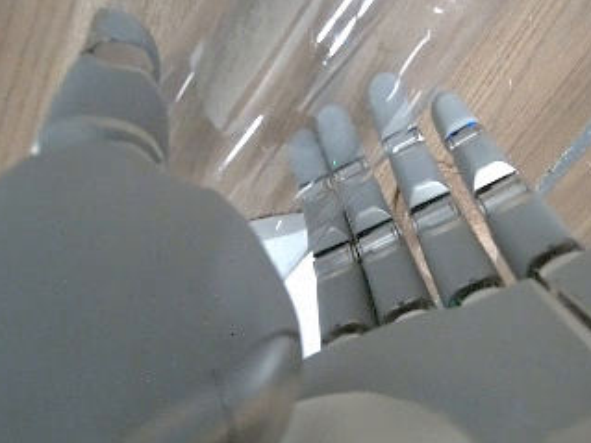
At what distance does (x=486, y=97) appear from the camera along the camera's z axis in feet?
0.918

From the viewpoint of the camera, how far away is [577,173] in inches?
13.37

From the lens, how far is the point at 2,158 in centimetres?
26.2

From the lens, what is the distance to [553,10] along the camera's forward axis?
0.808 feet

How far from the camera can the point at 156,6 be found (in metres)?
0.220

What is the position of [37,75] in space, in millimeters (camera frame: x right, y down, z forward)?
(-132, -71, 236)

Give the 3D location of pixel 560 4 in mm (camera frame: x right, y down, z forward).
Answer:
(174, -131, 244)

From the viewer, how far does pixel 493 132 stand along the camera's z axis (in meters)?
0.299

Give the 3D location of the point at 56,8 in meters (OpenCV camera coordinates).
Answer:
(-0.114, -0.096, 0.218)

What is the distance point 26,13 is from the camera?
0.717 feet

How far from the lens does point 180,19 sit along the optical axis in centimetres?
22.0

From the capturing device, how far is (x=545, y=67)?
27.1 centimetres
